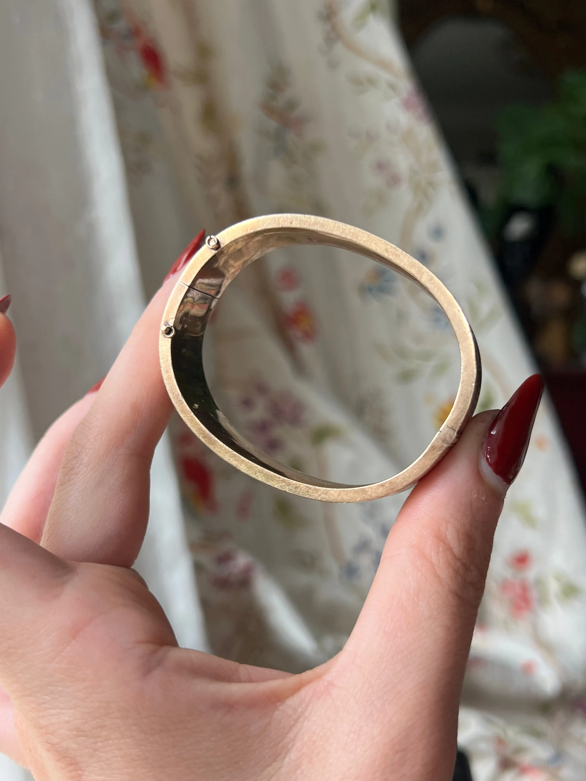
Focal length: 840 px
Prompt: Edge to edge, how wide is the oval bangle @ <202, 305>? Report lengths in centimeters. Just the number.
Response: 6.1

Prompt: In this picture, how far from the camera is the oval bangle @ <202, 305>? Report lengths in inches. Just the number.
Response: 6.7

